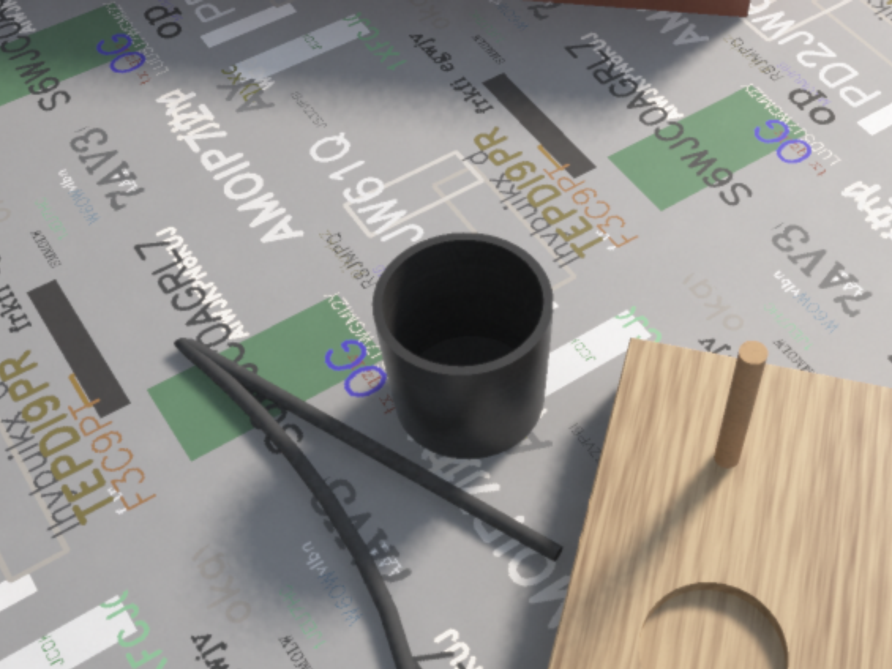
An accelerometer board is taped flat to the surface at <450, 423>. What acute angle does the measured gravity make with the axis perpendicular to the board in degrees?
~87 degrees
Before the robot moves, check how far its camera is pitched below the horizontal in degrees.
~53 degrees
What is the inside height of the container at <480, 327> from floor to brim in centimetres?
~3.8 cm
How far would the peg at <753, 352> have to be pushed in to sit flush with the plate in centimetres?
~4.3 cm
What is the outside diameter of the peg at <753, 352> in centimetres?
~0.6 cm
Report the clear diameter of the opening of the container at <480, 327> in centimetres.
~3.8 cm
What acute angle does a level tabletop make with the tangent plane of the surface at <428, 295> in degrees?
~88 degrees
